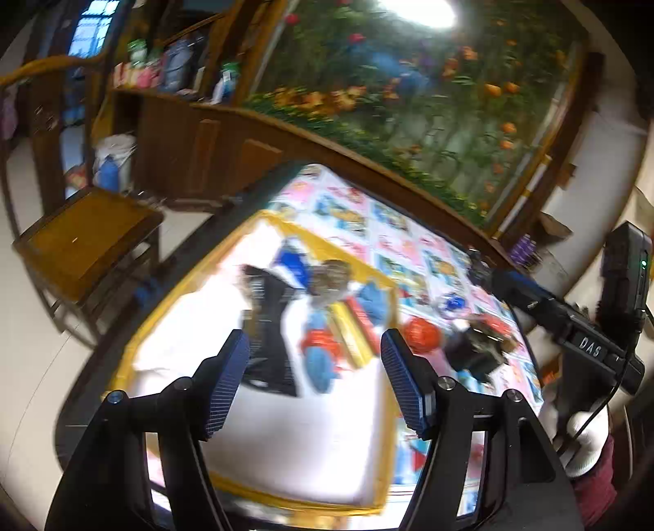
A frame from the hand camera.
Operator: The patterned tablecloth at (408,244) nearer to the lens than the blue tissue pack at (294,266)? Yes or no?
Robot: No.
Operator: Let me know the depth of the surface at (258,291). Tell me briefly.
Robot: 0.254 meters.
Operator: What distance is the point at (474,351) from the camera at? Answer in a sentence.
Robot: It's roughly 0.311 meters from the lens.
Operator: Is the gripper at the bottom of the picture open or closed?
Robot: Open
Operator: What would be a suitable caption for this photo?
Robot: A robot gripper reaches over a table holding a yellow-rimmed tray of assorted items, with a second gripper at the right.
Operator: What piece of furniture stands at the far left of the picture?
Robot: A wooden chair
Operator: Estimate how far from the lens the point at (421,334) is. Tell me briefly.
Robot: 0.327 meters, roughly.
